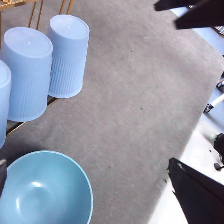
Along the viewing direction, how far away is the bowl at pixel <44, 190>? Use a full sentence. The bowl at pixel <44, 190> lies at roughly 31.1 cm from the camera.
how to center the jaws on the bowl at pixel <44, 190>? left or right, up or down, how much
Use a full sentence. To point right at the bowl at pixel <44, 190>, I need to shift 6.3 cm to the left and 14.1 cm down.
